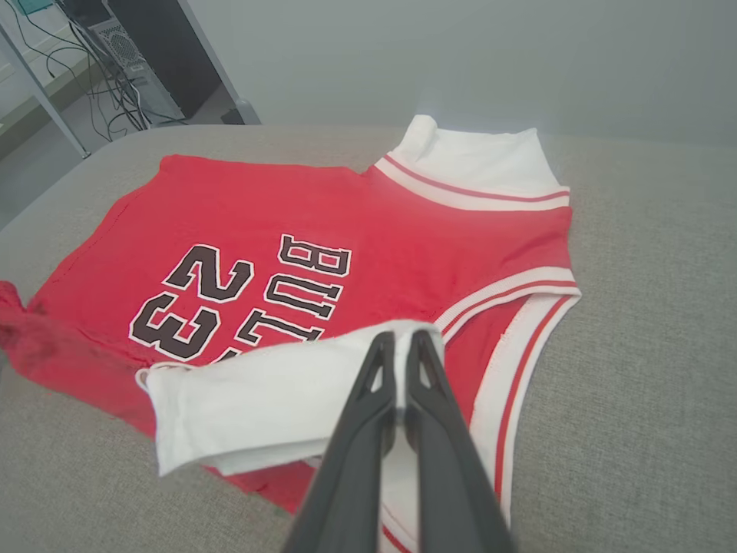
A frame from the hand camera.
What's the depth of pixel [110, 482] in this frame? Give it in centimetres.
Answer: Depth: 22.7 centimetres.
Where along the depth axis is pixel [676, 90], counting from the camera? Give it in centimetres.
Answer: I'd say 44.6 centimetres.
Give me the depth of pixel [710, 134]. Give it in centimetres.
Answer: Depth: 46.5 centimetres.
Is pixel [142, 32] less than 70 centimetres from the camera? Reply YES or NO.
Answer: NO
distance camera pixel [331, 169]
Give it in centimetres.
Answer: Estimated at 33.3 centimetres.
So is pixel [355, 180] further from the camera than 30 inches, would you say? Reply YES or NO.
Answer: NO
